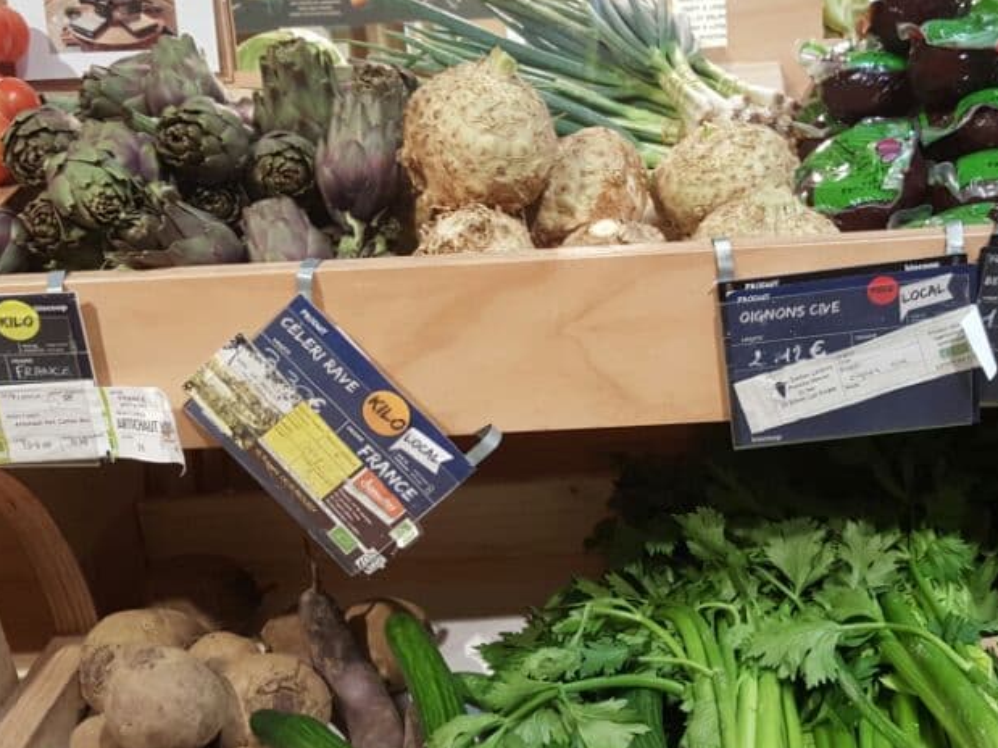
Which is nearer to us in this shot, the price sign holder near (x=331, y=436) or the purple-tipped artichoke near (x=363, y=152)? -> price sign holder
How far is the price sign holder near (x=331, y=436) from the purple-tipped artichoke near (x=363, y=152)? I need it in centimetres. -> 26.2
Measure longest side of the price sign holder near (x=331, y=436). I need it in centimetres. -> 16.6
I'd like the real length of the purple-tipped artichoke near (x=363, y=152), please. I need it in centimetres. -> 14.4
